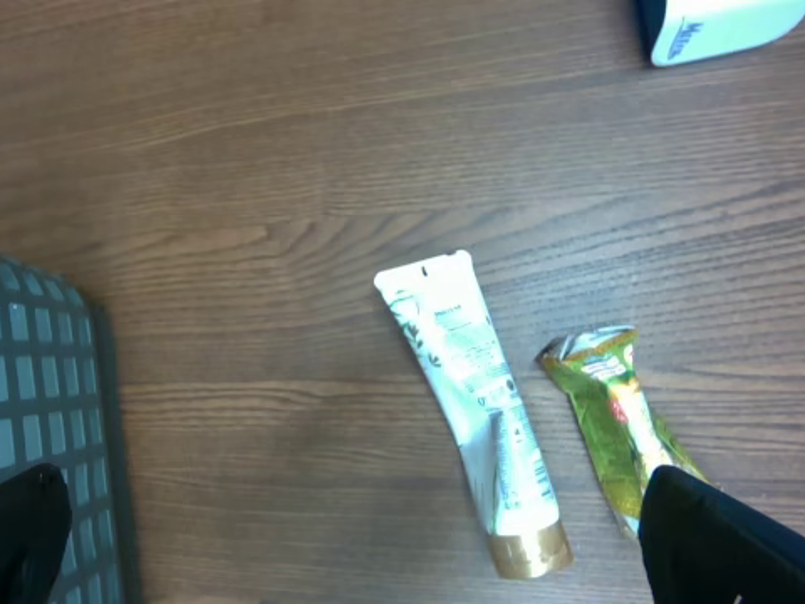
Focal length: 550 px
Find the left/right offset of the gold cap located at (532, 554) relative to the tips of the gripper.
right 4.4 inches
Is the tube located at (431, 291) located at the right of the gripper, in this picture? Write 1 for yes and 0 for no.
1
how far in front of the tool tip is the gold cap located at (532, 554), along the approach
6.1 inches
Determine the axial distance between the fingertips and the tube located at (431, 291).
10.6 inches
